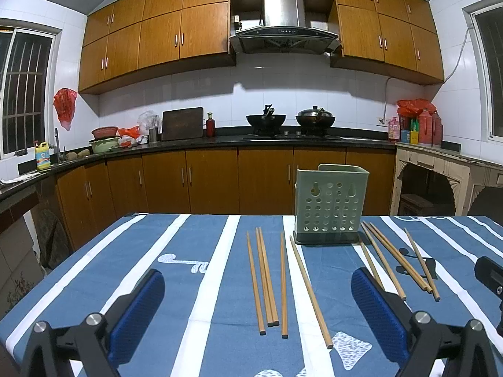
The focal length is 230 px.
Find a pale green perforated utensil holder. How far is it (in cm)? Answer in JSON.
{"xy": [332, 192], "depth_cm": 38.7}
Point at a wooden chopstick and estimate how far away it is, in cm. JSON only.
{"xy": [301, 266], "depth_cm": 35.3}
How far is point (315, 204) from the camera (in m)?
0.398
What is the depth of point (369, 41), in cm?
132.5
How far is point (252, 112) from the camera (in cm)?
194.6
